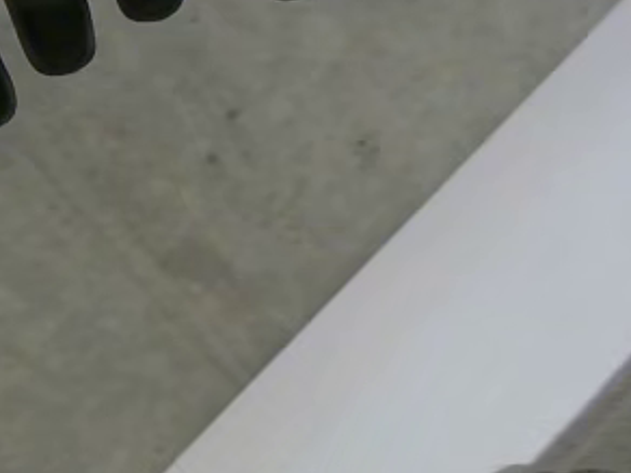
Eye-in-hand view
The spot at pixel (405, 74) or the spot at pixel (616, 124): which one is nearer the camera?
The spot at pixel (616, 124).

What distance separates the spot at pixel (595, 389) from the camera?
0.355 m.

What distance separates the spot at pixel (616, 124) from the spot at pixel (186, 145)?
0.319 m.

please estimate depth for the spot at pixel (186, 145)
0.675 m.

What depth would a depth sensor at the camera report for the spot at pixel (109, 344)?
0.638 m.

